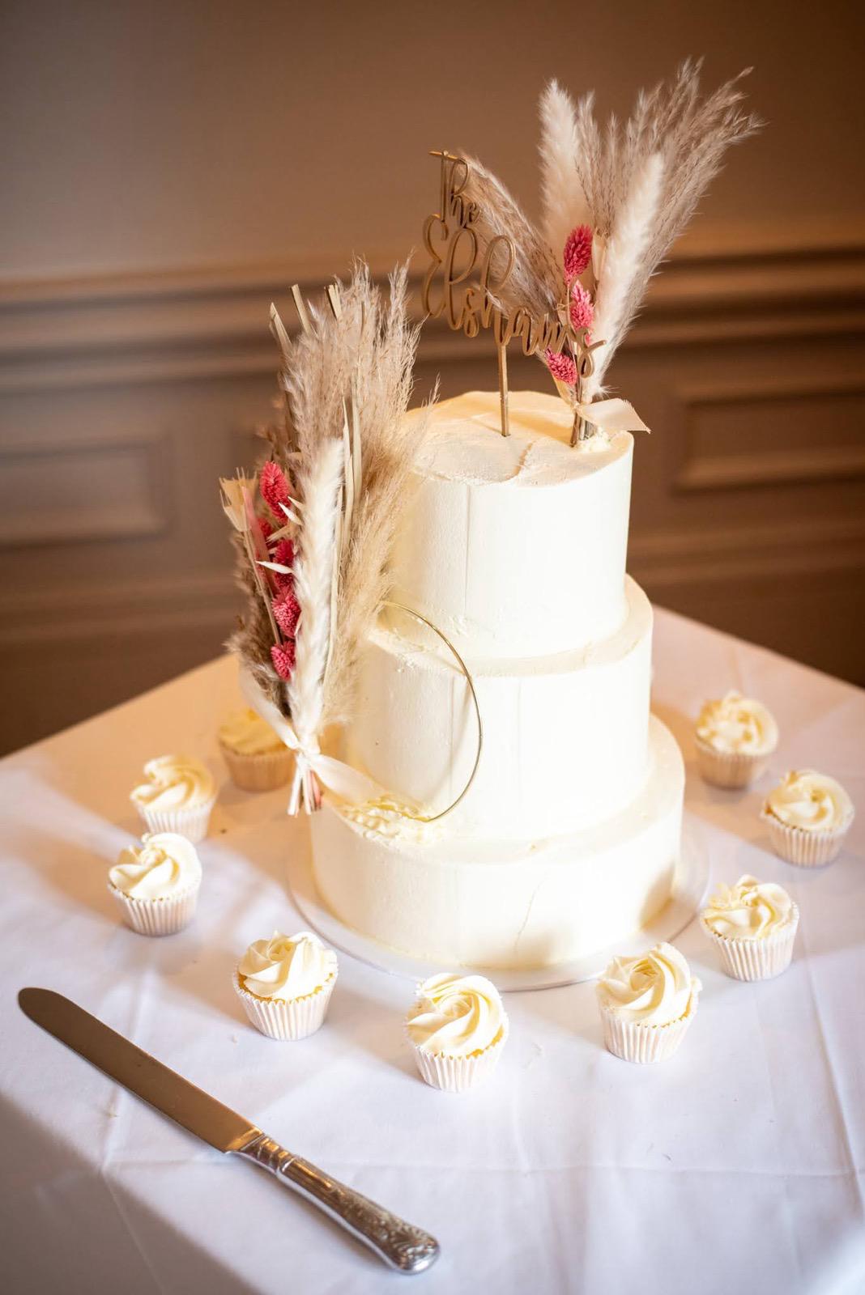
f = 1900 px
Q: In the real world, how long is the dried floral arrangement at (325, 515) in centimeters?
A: 35
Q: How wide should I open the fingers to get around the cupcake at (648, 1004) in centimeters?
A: 6
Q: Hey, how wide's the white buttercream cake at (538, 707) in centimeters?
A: 20
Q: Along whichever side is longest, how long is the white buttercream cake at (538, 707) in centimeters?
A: 37
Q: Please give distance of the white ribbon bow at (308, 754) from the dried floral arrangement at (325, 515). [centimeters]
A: 18
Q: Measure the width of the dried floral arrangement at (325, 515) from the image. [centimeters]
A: 11
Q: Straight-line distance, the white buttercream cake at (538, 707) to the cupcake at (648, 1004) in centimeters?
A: 20
